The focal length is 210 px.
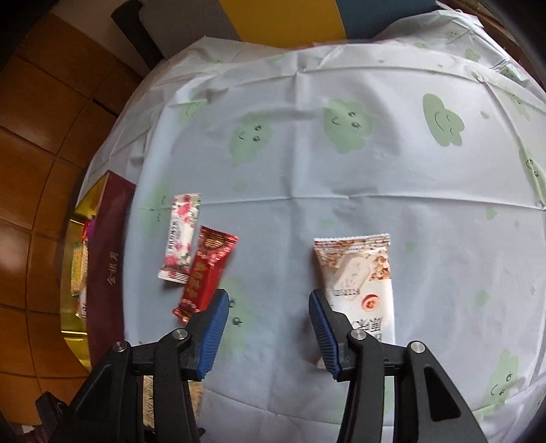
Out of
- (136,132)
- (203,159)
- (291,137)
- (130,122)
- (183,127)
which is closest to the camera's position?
(291,137)

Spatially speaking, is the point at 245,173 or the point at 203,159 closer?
the point at 245,173

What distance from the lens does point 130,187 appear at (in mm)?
248

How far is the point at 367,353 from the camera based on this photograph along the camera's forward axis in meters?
0.06

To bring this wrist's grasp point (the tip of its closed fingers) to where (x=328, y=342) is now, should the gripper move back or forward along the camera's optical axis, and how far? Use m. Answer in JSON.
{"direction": "back", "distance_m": 0.051}

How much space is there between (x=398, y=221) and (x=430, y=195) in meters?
0.04

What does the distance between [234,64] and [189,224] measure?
0.50 metres

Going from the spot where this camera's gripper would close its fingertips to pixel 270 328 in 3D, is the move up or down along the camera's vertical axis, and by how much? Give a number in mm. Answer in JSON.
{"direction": "down", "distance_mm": 27}

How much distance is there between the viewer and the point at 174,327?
6.66 inches

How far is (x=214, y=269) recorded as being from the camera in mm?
155

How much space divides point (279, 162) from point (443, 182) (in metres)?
0.14

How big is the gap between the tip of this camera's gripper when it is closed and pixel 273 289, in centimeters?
1.6

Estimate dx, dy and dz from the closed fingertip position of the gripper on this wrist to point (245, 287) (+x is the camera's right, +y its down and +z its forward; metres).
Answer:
(-0.018, 0.000, 0.024)

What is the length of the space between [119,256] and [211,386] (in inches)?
7.60

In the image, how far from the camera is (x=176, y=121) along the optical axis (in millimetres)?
244

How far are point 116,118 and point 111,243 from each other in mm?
1191

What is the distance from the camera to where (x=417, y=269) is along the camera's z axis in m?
0.11

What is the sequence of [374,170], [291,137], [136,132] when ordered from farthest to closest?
[136,132], [291,137], [374,170]

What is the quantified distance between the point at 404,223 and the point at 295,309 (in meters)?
0.10

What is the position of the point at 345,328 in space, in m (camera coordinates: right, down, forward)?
(0.034, 0.040, 0.082)

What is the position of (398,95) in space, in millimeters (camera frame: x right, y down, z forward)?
(126, -137, 138)

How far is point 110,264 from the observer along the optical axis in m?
0.20

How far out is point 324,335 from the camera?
0.276 feet

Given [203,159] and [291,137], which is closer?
[291,137]

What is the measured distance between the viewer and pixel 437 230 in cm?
10.9

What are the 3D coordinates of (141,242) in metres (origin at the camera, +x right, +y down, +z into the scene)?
(-0.146, 0.005, 0.211)
